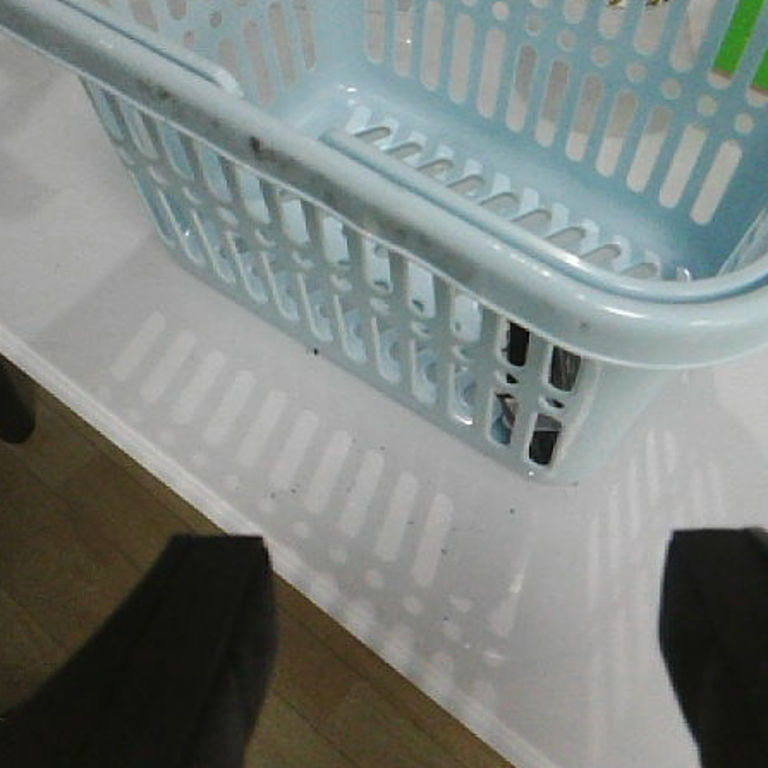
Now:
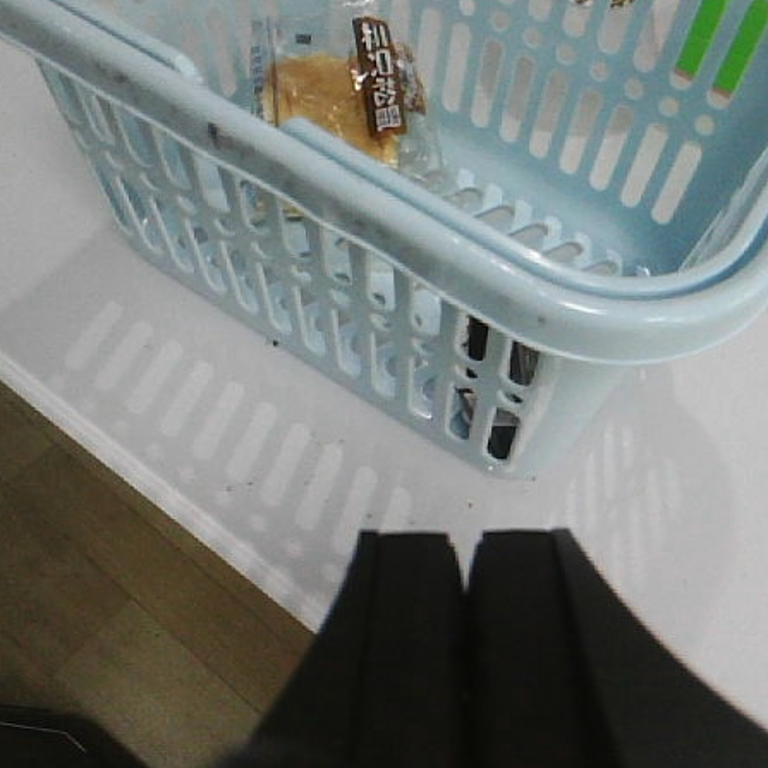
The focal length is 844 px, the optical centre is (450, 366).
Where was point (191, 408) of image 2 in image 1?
[234, 416]
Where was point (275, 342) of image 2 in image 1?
[316, 351]
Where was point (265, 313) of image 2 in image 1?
[306, 322]
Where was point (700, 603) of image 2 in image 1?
hidden
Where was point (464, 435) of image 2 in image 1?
[505, 440]
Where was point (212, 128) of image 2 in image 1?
[253, 141]
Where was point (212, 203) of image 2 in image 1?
[253, 214]
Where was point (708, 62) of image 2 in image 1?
[747, 60]
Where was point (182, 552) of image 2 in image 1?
hidden
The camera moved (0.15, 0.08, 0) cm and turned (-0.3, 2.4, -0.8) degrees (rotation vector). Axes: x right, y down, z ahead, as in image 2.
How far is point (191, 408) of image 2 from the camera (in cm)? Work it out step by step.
Match in image 1: (234, 416)
Lens distortion: small
Corrected for the turn = (234, 416) rotated by (0.3, -2.4, 0.8) degrees = (195, 409)
Disparity in x = 195 - 191 = 4 px, too small to triangulate
Estimated depth ≈ 39.6 cm
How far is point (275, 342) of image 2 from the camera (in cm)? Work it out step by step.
Match in image 1: (316, 351)
Lens distortion: small
Corrected for the turn = (316, 351) rotated by (0.3, -2.4, 0.8) degrees = (280, 344)
Disparity in x = 280 - 275 = 5 px, too small to triangulate
Estimated depth ≈ 41.4 cm
